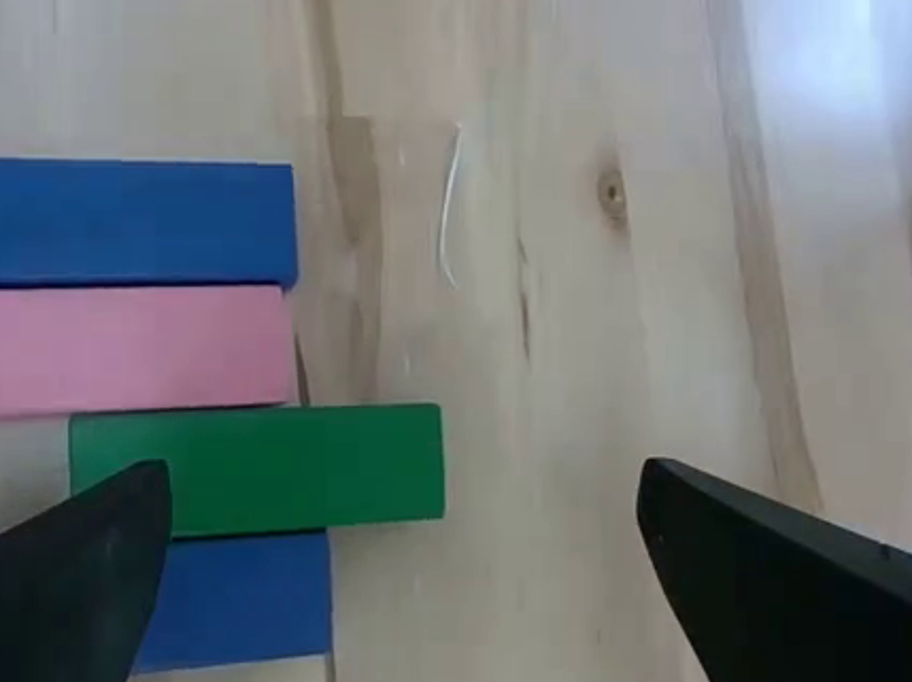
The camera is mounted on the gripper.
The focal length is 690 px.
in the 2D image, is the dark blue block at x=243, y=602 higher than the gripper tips No.
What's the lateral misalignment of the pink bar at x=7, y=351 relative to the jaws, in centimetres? 7.6 cm left.
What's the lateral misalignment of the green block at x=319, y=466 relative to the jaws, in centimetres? 1.8 cm left.
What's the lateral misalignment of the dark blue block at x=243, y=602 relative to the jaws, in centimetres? 3.2 cm left.
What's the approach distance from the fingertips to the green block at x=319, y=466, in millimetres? 28 mm.
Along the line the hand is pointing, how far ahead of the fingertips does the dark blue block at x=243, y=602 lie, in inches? 0.6 in.
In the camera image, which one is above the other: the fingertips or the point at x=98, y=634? The fingertips.
